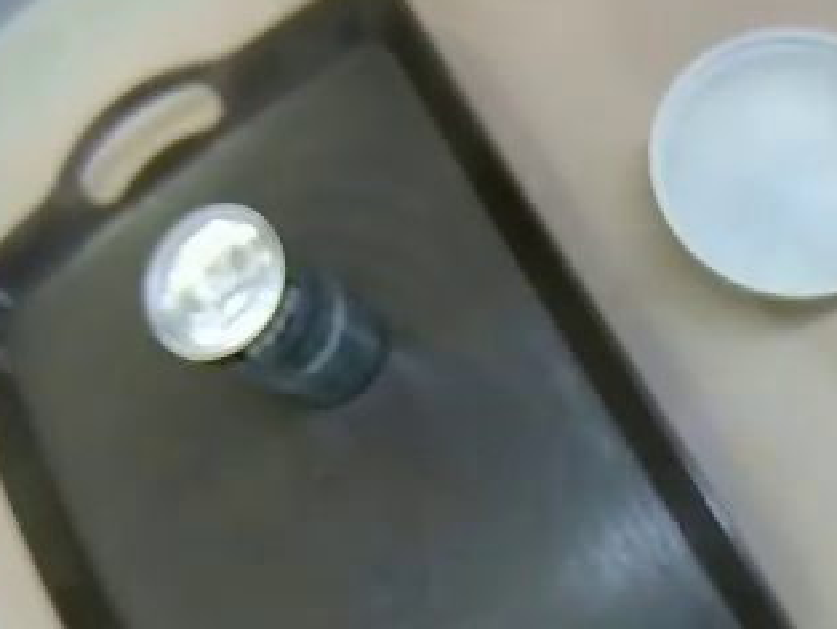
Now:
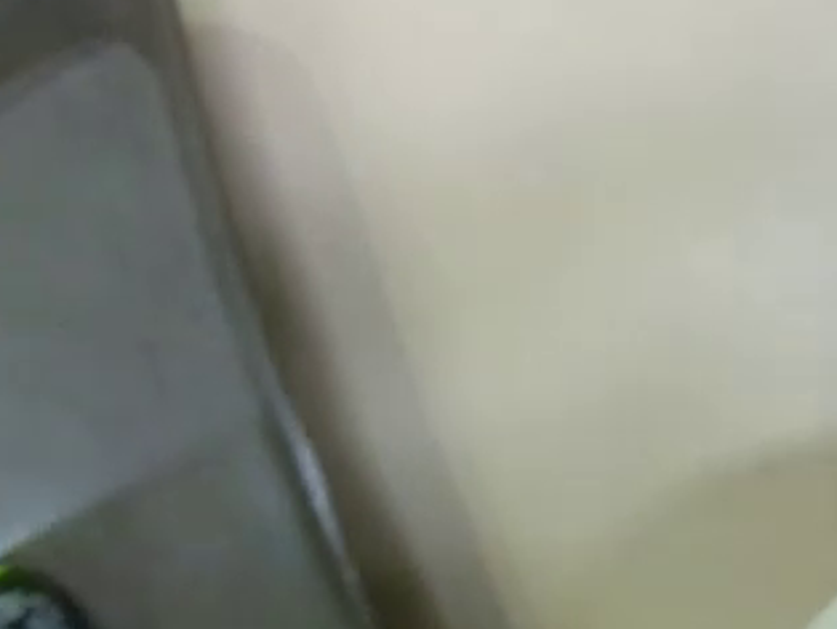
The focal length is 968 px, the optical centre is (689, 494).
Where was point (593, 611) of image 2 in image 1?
[647, 235]
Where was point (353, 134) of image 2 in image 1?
[491, 58]
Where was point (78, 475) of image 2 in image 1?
[365, 235]
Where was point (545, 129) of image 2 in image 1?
[578, 37]
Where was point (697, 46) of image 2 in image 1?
out of view
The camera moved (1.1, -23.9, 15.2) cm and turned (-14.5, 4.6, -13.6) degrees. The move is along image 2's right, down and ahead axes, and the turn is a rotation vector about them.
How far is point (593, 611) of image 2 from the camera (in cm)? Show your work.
Same point in image 1: (647, 235)
Lens distortion: small
With the camera's turn undone = (647, 235) rotated by (14.5, -4.6, 13.6) degrees = (661, -66)
Disparity in y = -66 - 611 = -677 px
Pixels from centre = -66 - 494 = -560 px
Depth = (focal length * move down - pixels from centre * move ahead) / disparity = (968 * (-23.9) - (-560) * 15.2) / (-677) = (-23135.2 - (-8512)) / (-677) = -14623.2 / (-677) = 21.6 cm
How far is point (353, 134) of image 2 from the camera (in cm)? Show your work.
Same point in image 1: (491, 58)
Lens distortion: too large to triangulate
Depth ~ 18.5 cm
